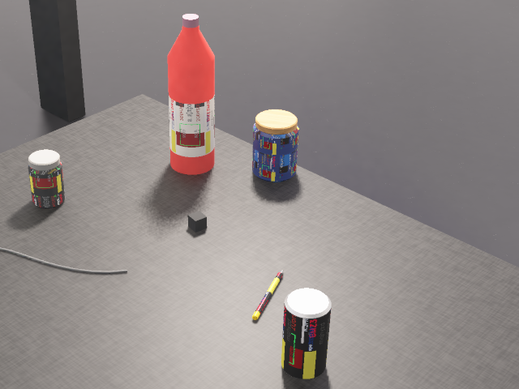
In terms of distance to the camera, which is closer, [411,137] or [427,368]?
[427,368]

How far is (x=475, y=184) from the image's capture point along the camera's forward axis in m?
3.517

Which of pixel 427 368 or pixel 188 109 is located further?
pixel 188 109

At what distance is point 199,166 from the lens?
1786 mm

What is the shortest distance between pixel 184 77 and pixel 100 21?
3.290m

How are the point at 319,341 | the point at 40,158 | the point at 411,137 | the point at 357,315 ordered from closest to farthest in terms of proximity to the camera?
the point at 319,341 < the point at 357,315 < the point at 40,158 < the point at 411,137

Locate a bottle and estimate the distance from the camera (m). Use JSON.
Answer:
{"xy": [191, 100], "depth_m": 1.706}

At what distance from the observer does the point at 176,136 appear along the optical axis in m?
1.758

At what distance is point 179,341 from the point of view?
137.8cm

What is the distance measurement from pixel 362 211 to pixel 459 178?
1.947m

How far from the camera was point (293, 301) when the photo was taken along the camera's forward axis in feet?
4.178

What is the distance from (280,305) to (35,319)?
1.261 feet

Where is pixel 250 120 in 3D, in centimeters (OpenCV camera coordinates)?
(-3.7, -31.9, 391.4)

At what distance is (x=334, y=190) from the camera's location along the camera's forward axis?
175.9 centimetres

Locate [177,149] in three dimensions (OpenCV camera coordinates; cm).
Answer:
(-16.0, -8.8, 177.2)

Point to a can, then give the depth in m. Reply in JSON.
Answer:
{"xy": [306, 333], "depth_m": 1.265}

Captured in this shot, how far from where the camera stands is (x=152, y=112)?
201.3cm

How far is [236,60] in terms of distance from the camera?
444.2cm

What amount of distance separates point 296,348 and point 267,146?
545mm
